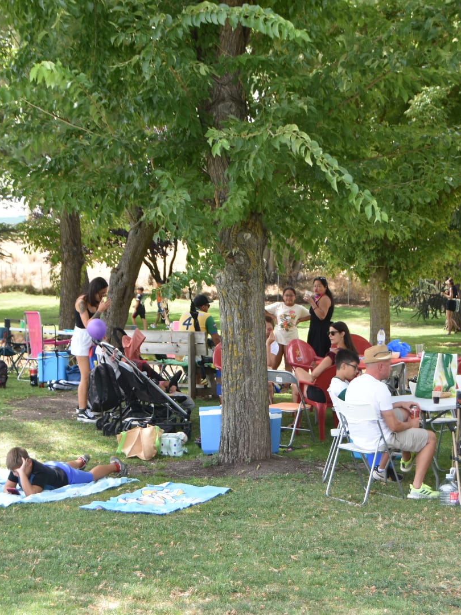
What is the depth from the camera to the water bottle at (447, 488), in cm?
655.5
